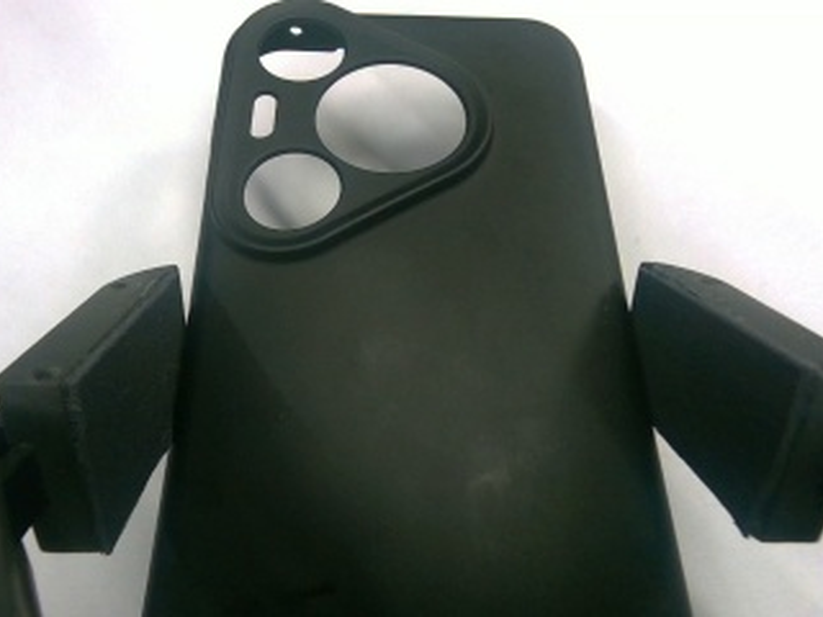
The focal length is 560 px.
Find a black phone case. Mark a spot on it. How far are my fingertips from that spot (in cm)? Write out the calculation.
Where the fingertips would meet: at (411, 340), depth ≈ 11.2 cm
Black phone case: at (415, 466), depth ≈ 7.7 cm
Forward = object depth - fingertip depth = 7.7 - 11.2 = -3.5 cm
Right of the fingertips ≈ -0.2 cm
Down from the fingertips ≈ 1.5 cm
Straight-line distance = sqrt(forward^2 + right^2 + down^2) = sqrt((-3.5)^2 + (-0.2)^2 + 1.5^2) = 3.8 cm
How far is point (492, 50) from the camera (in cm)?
11.0
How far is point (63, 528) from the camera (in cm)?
6.2
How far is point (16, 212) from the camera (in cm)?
13.6
